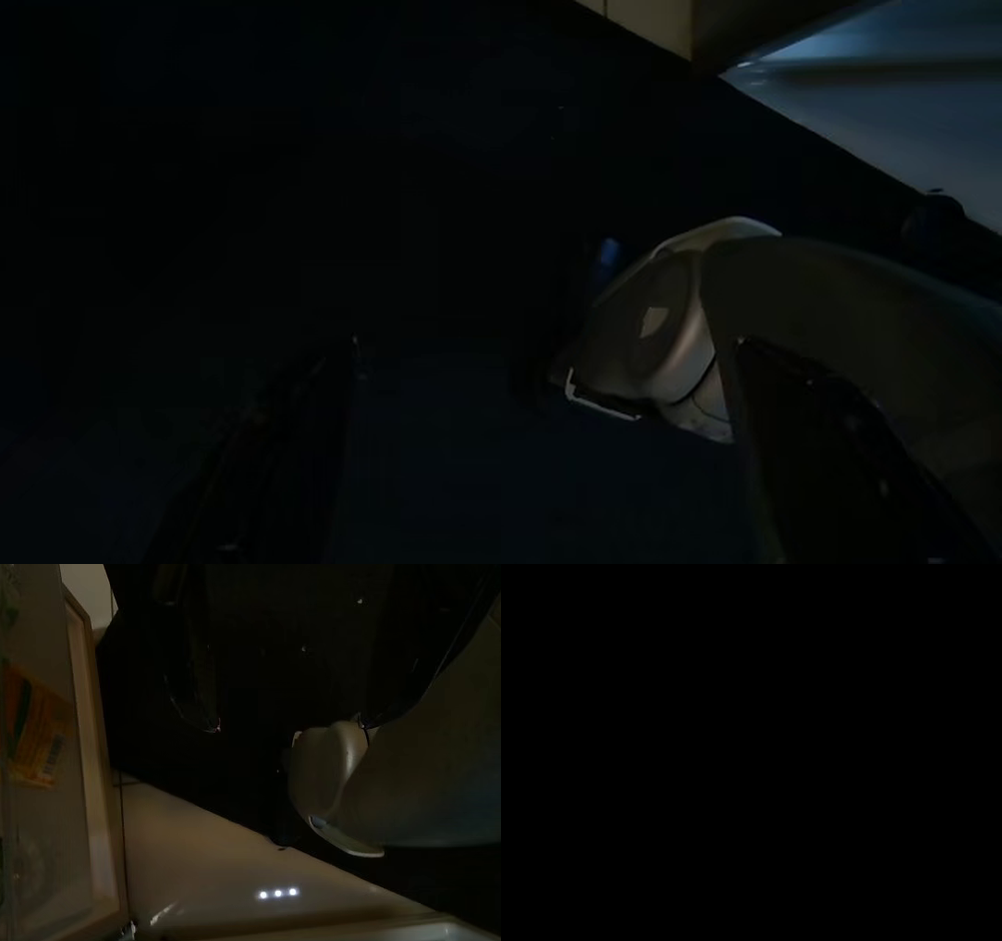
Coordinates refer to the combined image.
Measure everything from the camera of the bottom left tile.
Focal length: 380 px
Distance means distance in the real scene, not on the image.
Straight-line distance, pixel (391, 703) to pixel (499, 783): 6.6 centimeters.
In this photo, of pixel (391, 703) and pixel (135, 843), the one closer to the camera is pixel (391, 703).
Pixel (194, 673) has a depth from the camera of 8.4 centimeters.
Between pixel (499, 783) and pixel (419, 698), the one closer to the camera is pixel (419, 698).
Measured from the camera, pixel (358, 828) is 26.2 centimeters away.
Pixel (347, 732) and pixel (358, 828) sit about 7.9 centimeters from each other.
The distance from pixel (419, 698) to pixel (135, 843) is 63.8 centimeters.
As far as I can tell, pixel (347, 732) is 29.8 centimeters from the camera.
